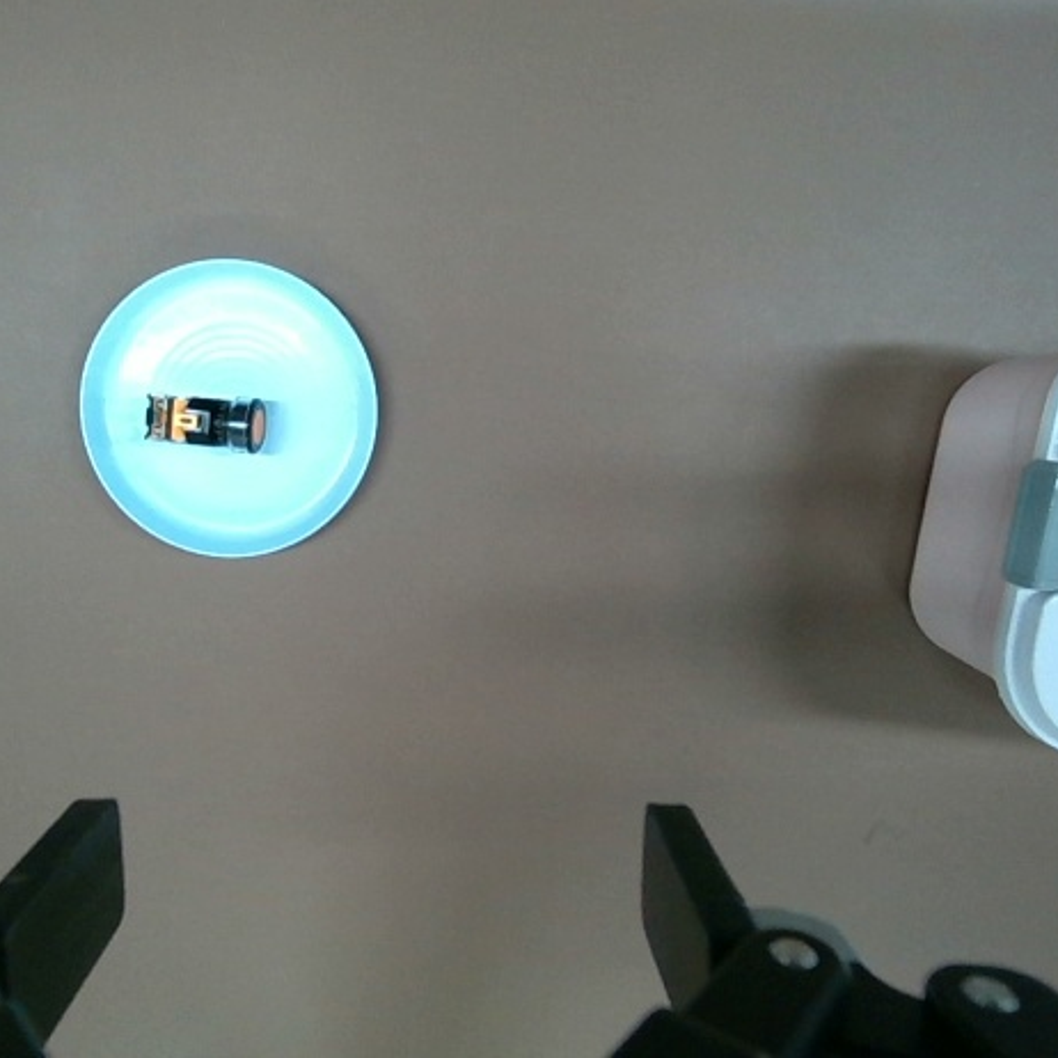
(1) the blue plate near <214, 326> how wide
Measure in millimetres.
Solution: 186 mm.
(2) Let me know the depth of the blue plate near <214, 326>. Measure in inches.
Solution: 22.1 in.
